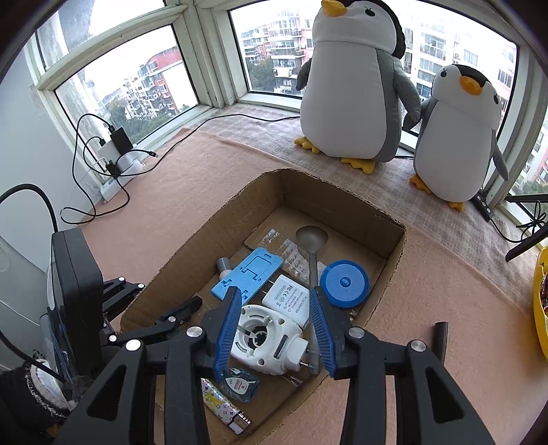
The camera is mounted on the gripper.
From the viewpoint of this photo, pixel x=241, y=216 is 240mm away.
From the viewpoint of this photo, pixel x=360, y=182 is 296mm away.
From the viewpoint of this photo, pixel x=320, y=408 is 150mm away.
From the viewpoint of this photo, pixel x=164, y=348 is 70mm away.
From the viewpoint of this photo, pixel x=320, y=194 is 229mm away.
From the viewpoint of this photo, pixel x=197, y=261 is 217mm away.
